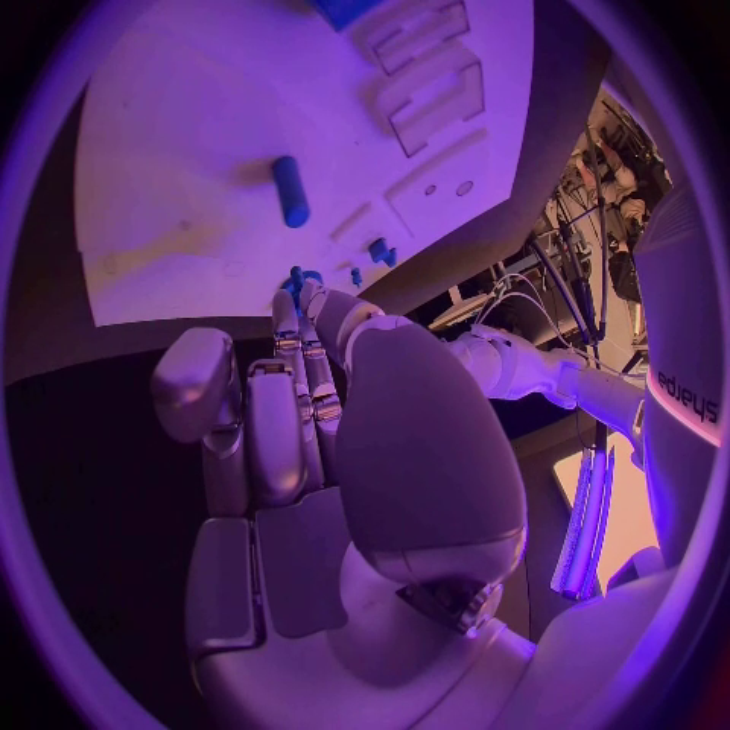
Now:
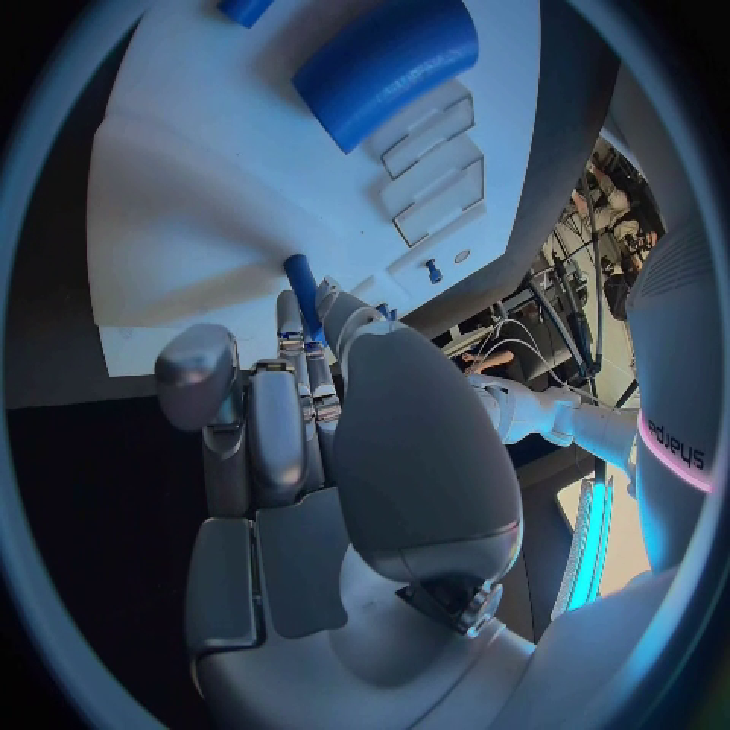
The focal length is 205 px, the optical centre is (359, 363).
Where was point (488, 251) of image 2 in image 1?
[492, 189]
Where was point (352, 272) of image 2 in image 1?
[347, 194]
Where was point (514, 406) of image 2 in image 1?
[517, 361]
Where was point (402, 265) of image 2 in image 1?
[400, 190]
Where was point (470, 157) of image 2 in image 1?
[468, 60]
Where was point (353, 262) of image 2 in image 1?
[348, 180]
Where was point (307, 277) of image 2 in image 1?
[298, 178]
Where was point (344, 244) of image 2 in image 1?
[338, 155]
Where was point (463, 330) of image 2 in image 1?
[464, 294]
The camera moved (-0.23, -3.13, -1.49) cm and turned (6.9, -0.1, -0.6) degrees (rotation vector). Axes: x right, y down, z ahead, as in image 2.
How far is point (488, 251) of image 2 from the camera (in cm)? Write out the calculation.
Match in image 1: (492, 189)
Lens distortion: too large to triangulate
Depth by eye ≈ 24.3 cm
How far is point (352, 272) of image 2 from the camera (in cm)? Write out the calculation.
Match in image 1: (347, 194)
Lens distortion: too large to triangulate
Depth by eye ≈ 18.4 cm
